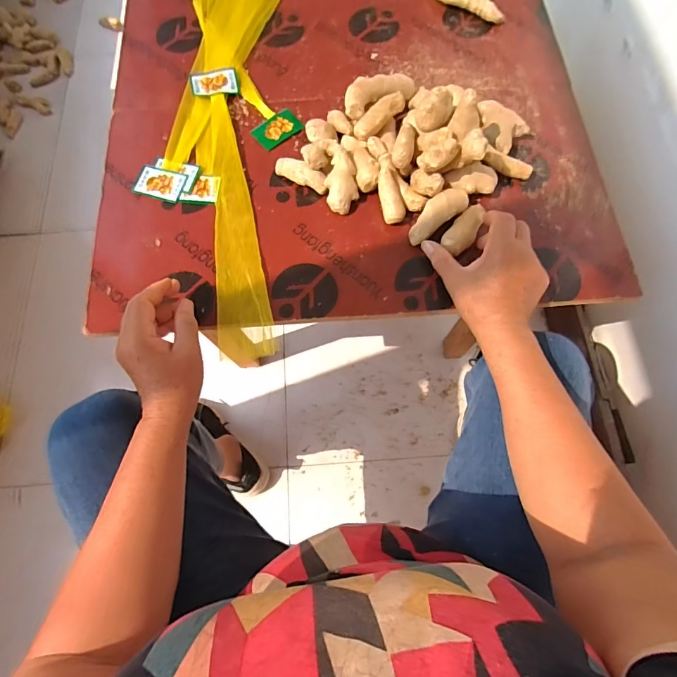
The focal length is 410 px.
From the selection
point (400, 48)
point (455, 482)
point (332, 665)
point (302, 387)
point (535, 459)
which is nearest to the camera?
point (332, 665)

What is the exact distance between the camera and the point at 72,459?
385 mm

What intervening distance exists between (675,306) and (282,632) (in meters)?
0.705

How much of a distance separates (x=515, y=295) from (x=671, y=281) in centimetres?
41.3

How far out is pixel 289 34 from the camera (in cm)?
59.0

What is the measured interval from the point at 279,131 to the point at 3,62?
4.562 ft

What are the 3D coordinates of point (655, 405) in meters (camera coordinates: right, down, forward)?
(0.519, 0.109, 0.674)

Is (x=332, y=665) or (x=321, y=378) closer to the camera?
(x=332, y=665)

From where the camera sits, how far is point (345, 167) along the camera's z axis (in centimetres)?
47.1

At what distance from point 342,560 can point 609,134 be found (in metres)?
0.828

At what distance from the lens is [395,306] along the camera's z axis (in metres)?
0.448

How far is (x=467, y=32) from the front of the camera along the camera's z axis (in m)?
0.593

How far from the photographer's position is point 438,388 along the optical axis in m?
0.904

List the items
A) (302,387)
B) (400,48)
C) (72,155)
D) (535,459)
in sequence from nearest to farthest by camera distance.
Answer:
(535,459)
(400,48)
(302,387)
(72,155)

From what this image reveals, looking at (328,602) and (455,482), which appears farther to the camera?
(455,482)

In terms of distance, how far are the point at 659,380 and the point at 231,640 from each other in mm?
731

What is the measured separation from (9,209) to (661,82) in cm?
145.3

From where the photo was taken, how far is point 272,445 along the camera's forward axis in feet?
2.824

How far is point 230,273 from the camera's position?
45.3 cm

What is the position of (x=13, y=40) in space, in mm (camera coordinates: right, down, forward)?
(-1011, -926, 1279)

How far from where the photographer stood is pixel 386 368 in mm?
916

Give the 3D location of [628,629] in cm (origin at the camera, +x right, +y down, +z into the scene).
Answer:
(16.5, 16.5, 23.4)
